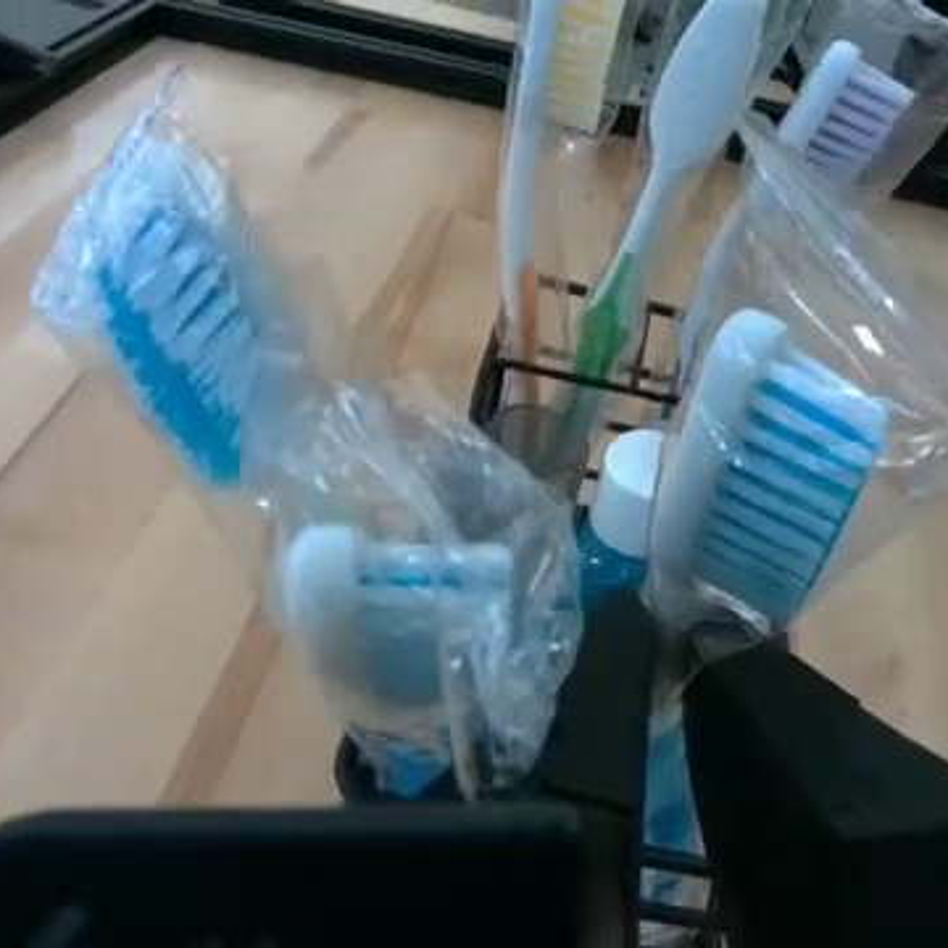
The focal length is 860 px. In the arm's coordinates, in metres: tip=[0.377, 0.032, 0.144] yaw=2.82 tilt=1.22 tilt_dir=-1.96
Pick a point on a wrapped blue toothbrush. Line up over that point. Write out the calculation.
Wrapped blue toothbrush: pixel (775, 462)
Spot straight below the gripper: (662, 631)
Gap right in the image ≈ 0.006 m
Gap up in the image ≈ 0.001 m
Image right, in the arm's axes = (cos(yaw), sin(yaw)) = (cos(2.82), sin(2.82)) = (-0.949, 0.316)
Image up, in the arm's axes = (-sin(yaw), cos(yaw)) = (-0.316, -0.949)
Move = gap right * image right + gap up * image up = 0.006 * (-0.949, 0.316) + 0.001 * (-0.316, -0.949) = (-0.006, 0.001) m
Target = tip + move = (0.377, 0.032) + (-0.006, 0.001) = (0.371, 0.033) m
Distance to move = sqrt((-0.006)^2 + 0.001^2) = 0.006 m
Lined up before moving (within 0.02 m)? 0.006 < 0.02, so yes
